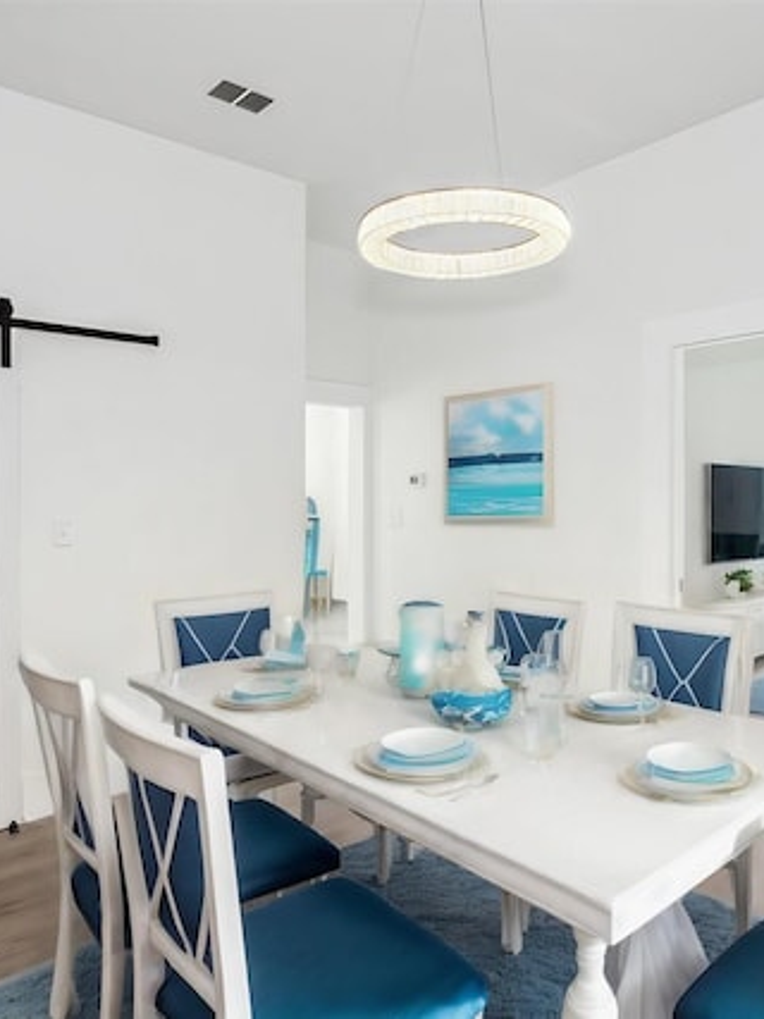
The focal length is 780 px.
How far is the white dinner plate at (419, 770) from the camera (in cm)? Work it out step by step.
Edge pixels: (354, 761), (483, 766)
Real span ≈ 26.1 cm
Span in the image = √((483 - 354)² + (766 - 761)²) = 129 px
Distance from the camera = focal length · real span / span in the image = 780 · 26.1 / 129 = 157.8 cm
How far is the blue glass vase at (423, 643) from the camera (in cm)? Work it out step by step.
Edge pixels: (421, 600), (419, 697)
Real span ≈ 27.3 cm
Span in the image = √((421 - 419)² + (697 - 600)²) = 97 px
Distance from the camera = focal length · real span / span in the image = 780 · 27.3 / 97 = 219.5 cm
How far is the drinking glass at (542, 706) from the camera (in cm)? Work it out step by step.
Edge pixels: (545, 653), (540, 759)
Real span ≈ 23.3 cm
Span in the image = √((545 - 540)² + (759 - 653)²) = 106 px
Distance from the camera = focal length · real span / span in the image = 780 · 23.3 / 106 = 171.5 cm
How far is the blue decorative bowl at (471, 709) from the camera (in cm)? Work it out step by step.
Edge pixels: (432, 707), (512, 703)
Real span ≈ 19.2 cm
Span in the image = √((512 - 432)² + (707 - 703)²) = 80 px
Distance from the camera = focal length · real span / span in the image = 780 · 19.2 / 80 = 187.2 cm
